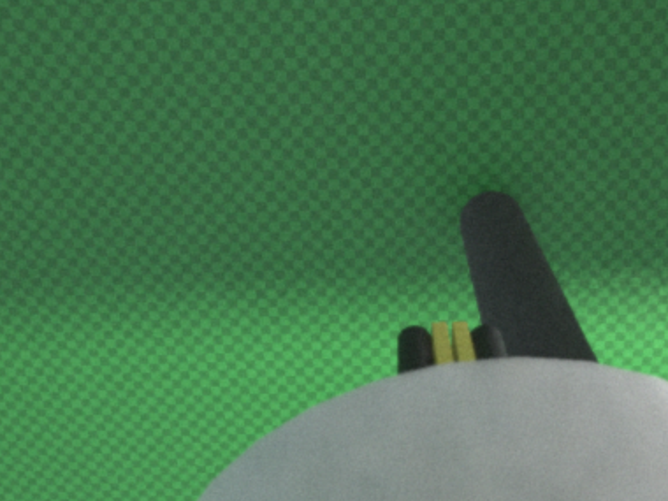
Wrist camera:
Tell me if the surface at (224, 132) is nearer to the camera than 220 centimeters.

yes

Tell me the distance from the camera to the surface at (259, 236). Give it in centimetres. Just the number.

102.0

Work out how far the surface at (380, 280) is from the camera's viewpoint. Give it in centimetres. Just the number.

102.8

